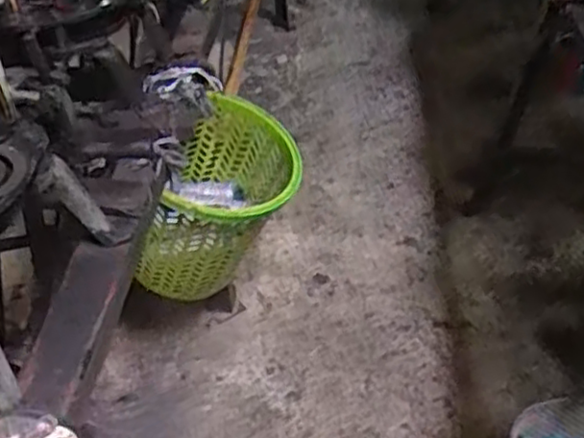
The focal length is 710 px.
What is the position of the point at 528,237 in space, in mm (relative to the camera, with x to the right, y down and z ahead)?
(557, 43, 1779)

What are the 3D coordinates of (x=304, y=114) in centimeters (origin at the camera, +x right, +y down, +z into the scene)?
(3.7, -31.9, 217.0)

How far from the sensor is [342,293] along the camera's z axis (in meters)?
1.633

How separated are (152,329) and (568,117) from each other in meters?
1.158

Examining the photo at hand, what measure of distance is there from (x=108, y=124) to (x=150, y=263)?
26.2 centimetres

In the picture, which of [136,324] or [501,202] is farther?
[501,202]

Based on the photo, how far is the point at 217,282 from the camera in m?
1.215

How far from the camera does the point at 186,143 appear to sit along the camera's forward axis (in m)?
1.241

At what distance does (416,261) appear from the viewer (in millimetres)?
1702

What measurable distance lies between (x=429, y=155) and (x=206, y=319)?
810 mm

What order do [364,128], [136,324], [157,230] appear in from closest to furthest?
[157,230] < [136,324] < [364,128]

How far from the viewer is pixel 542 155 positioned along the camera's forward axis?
6.098ft

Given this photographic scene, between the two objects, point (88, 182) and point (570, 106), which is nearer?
point (88, 182)

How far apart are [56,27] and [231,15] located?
5.045 ft

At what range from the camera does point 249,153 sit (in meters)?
1.263

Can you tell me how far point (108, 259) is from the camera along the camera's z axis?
83.6 cm

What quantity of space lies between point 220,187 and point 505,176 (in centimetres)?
88.4

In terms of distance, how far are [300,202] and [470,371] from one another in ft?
1.892

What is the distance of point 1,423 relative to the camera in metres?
0.646

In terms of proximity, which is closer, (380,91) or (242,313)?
(242,313)

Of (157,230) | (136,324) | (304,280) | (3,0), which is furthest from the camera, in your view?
(304,280)

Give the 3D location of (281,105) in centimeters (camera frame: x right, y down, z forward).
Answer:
(-3.3, -35.2, 218.4)

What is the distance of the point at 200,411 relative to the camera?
138.3cm
